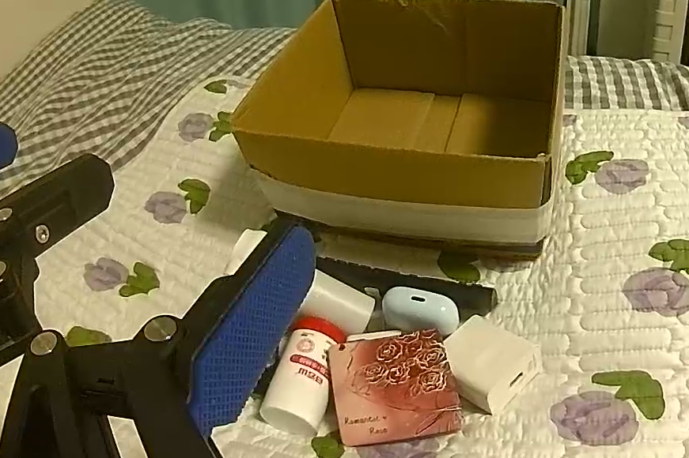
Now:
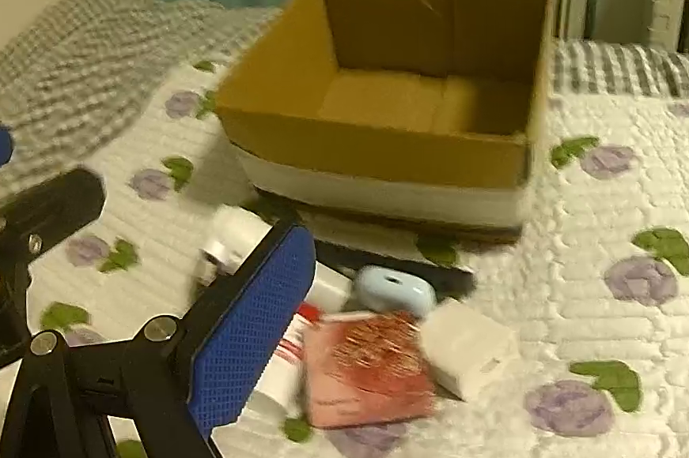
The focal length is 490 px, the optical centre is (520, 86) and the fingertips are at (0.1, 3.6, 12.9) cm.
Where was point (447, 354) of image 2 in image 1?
[473, 370]
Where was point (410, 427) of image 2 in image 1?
[440, 442]
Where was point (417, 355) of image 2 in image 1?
[443, 371]
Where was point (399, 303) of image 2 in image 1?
[424, 321]
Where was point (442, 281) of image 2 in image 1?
[465, 298]
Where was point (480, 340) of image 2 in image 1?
[504, 355]
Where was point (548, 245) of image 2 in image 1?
[567, 260]
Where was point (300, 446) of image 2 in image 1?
out of view
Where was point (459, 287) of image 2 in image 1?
[481, 303]
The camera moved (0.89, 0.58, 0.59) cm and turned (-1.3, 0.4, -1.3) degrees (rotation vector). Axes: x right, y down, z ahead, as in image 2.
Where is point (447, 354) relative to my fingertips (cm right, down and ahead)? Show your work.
Same point in image 1: (473, 370)
Lens distortion: too large to triangulate
Estimated depth ≈ 24.5 cm
Right of the camera ≈ -4.1 cm
Down from the camera ≈ 15.2 cm
From the fingertips = (right, down, depth) - fingertips = (-4.1, 15.2, 24.5) - (0.1, 3.6, 12.9) = (-4.2, 11.6, 11.6) cm
Between the fingers? no
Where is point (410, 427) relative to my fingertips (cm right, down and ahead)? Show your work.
Same point in image 1: (440, 442)
Lens distortion: too large to triangulate
Estimated depth ≈ 20.7 cm
Right of the camera ≈ -5.8 cm
Down from the camera ≈ 18.0 cm
From the fingertips = (right, down, depth) - fingertips = (-5.8, 18.0, 20.7) - (0.1, 3.6, 12.9) = (-5.9, 14.4, 7.8) cm
Between the fingers? no
